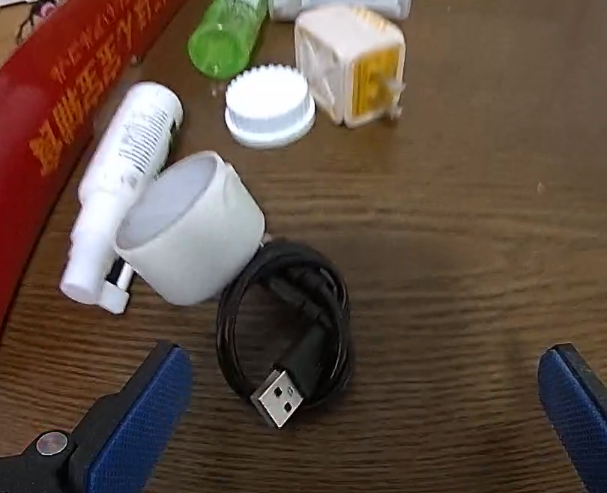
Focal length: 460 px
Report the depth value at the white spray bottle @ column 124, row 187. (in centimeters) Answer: Somewhere near 15.8cm.
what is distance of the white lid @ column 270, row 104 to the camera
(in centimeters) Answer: It's about 18.7cm away.
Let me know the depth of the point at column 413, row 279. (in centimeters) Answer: The point at column 413, row 279 sits about 15.3cm away.
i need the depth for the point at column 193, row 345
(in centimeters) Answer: The camera is 14.6cm from the point at column 193, row 345.
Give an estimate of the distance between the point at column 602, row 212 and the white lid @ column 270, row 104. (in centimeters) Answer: About 14.7cm apart.
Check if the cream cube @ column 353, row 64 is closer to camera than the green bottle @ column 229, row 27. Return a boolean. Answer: True
